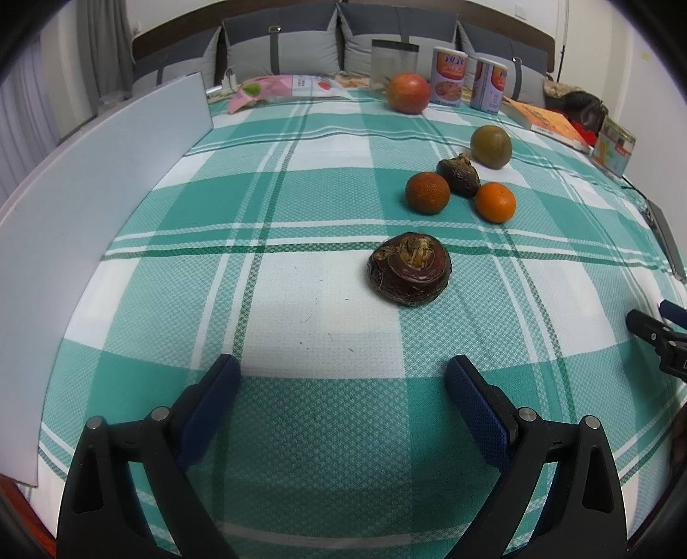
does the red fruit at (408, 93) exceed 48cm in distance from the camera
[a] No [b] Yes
a
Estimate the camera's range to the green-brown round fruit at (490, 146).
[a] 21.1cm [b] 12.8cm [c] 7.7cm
a
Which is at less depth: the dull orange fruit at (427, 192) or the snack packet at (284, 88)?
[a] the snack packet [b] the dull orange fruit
b
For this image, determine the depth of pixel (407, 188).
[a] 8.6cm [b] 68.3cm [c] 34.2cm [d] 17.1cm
d
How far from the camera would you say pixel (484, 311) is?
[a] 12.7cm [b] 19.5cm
a
